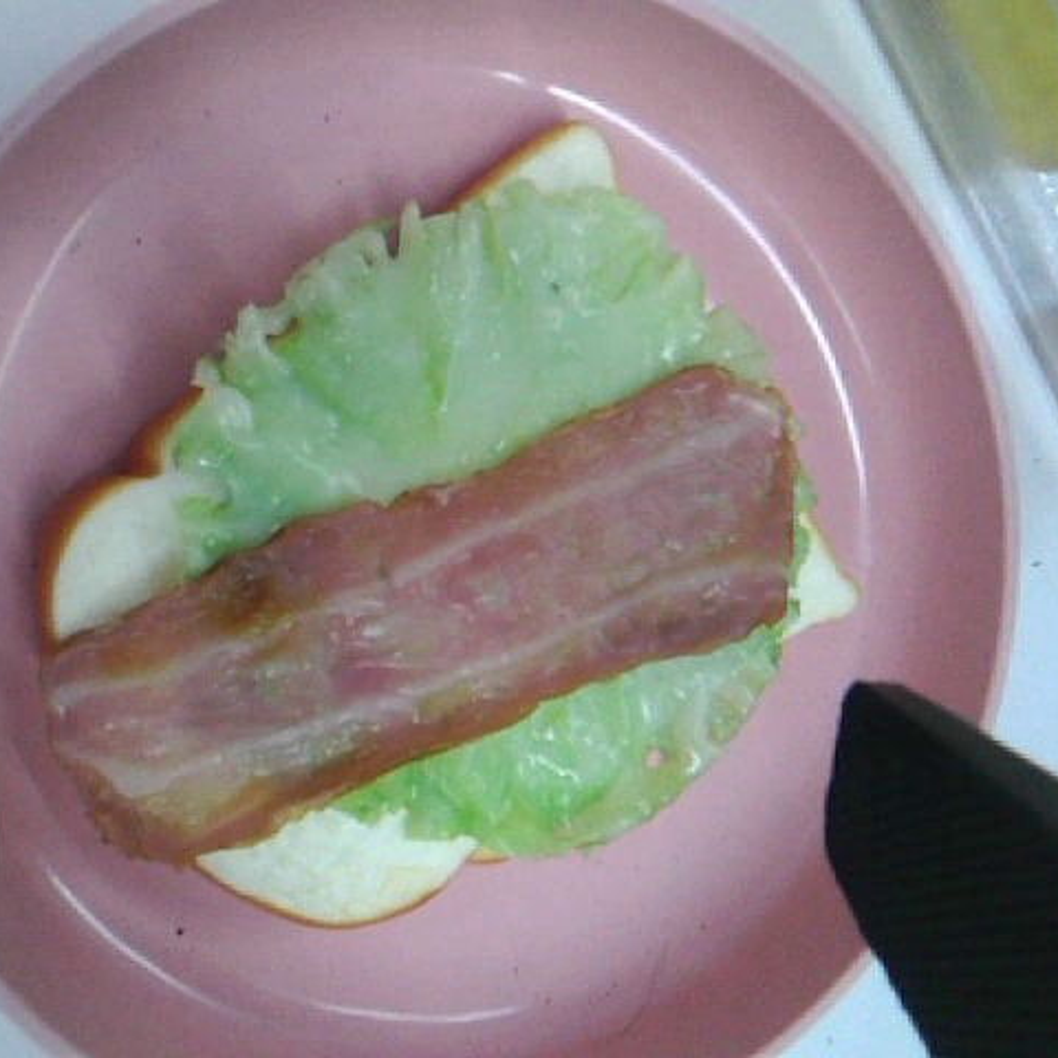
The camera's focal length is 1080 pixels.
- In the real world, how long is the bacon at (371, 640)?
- 5.2 inches.
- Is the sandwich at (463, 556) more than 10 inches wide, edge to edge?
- No.
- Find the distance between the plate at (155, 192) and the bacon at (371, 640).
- 3.4 inches.
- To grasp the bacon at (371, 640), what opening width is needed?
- 1.7 inches.
